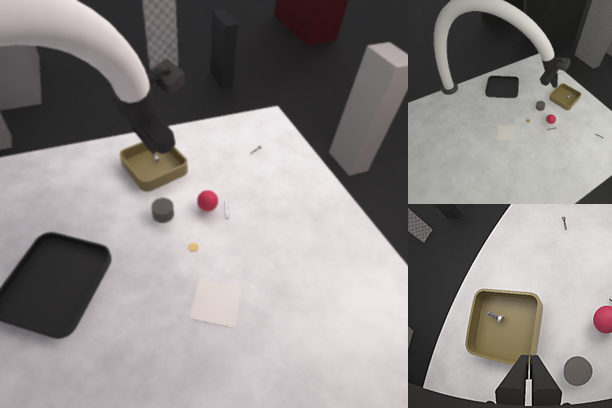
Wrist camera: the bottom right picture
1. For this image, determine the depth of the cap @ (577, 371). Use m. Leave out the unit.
0.204
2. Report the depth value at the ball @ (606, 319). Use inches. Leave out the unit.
7.5
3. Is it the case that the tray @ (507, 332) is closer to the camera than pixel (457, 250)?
yes
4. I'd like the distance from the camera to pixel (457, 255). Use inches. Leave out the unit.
59.0
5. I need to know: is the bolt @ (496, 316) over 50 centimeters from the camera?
no
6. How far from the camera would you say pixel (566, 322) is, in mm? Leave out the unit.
252
